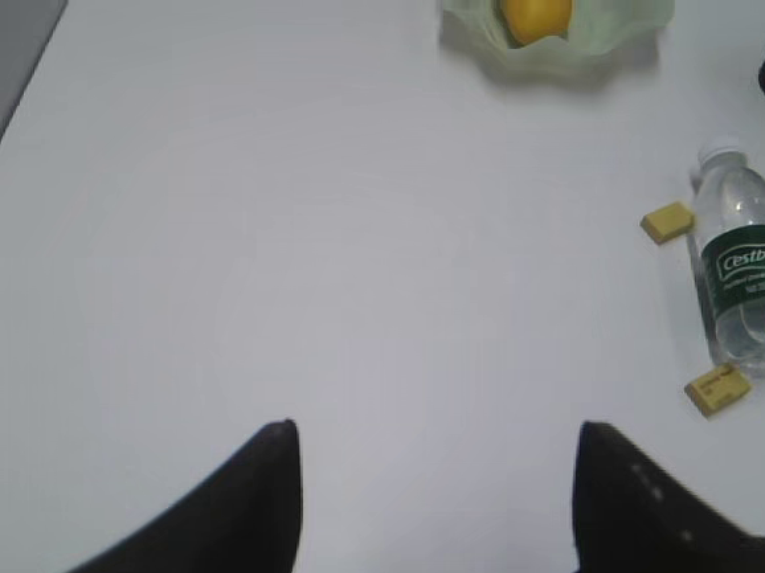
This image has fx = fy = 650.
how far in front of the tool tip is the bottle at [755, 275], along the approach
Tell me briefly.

About 27.2 centimetres, forward only.

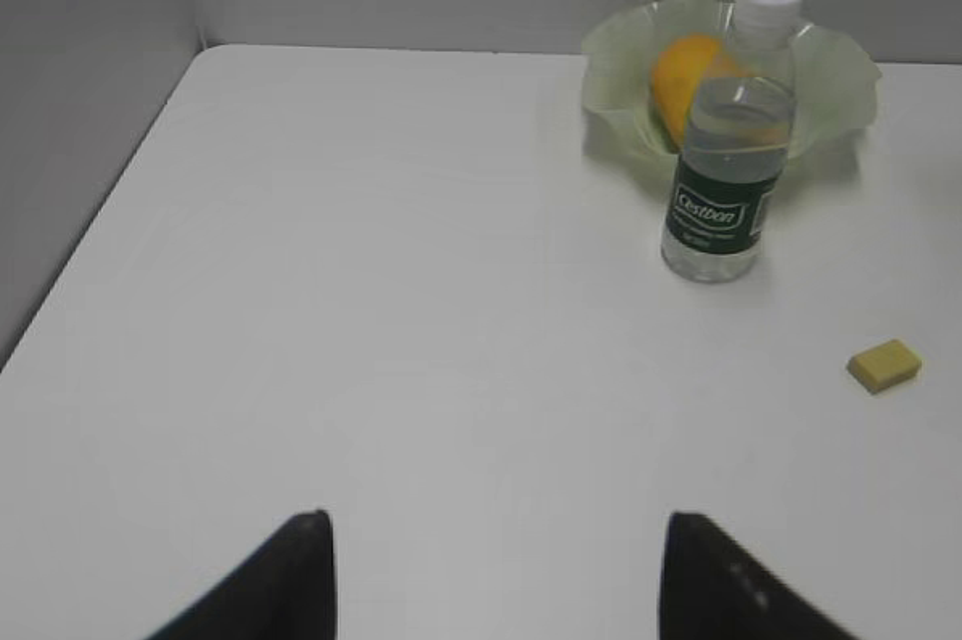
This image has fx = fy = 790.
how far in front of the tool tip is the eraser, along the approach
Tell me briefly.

About 30.4 centimetres, forward only.

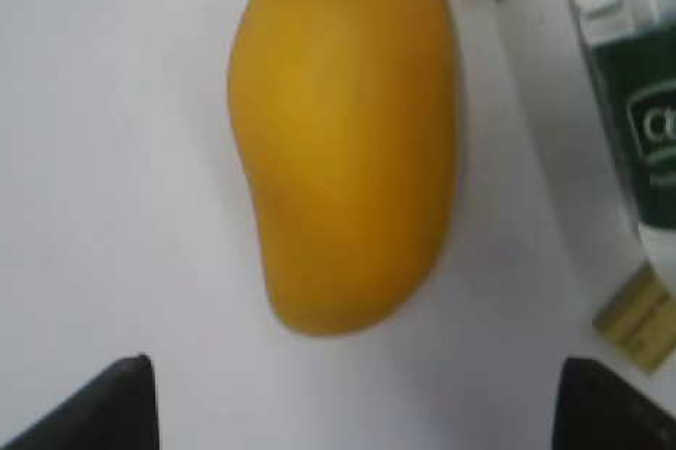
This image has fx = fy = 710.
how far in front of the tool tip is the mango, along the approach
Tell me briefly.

About 7.3 centimetres, forward only.

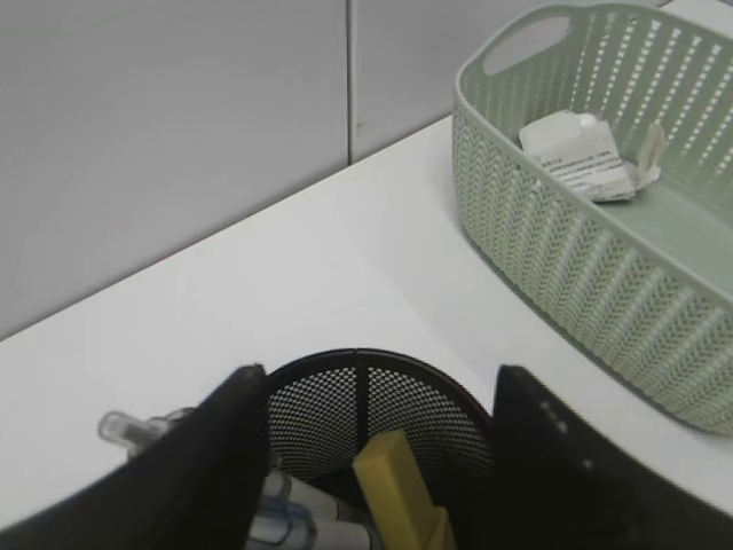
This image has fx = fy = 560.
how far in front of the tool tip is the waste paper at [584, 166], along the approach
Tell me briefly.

About 21.9 centimetres, forward only.

